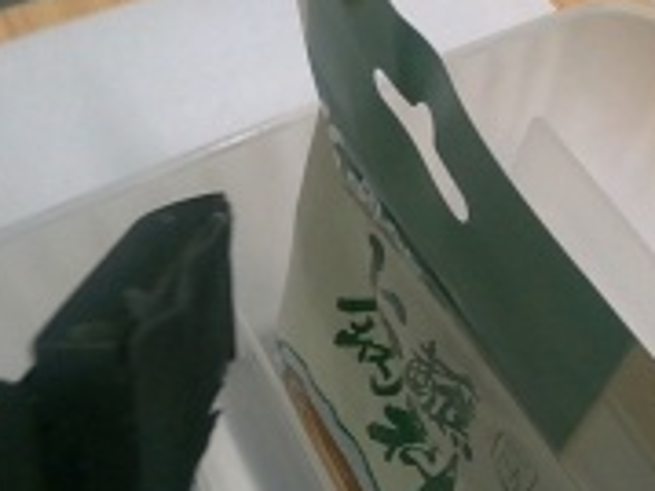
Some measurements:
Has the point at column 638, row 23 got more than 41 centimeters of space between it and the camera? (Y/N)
N
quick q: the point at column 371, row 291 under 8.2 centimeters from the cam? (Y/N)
N
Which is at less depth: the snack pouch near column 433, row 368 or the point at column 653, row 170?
The snack pouch near column 433, row 368
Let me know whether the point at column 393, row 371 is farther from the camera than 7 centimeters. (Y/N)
Y
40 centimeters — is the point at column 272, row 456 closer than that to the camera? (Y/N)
Y
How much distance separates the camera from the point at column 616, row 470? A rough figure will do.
About 8 centimeters
